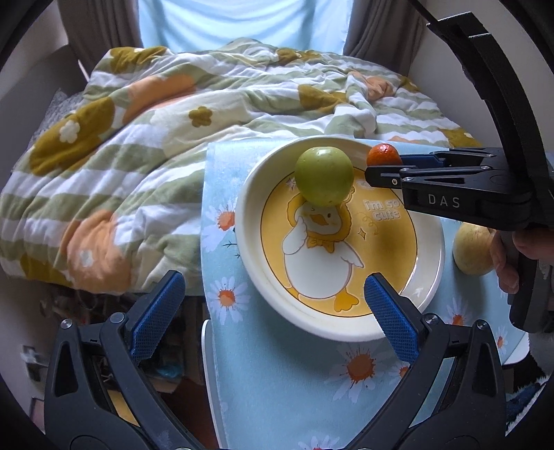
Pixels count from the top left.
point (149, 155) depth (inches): 18.1
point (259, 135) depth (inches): 19.8
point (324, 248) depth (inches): 7.3
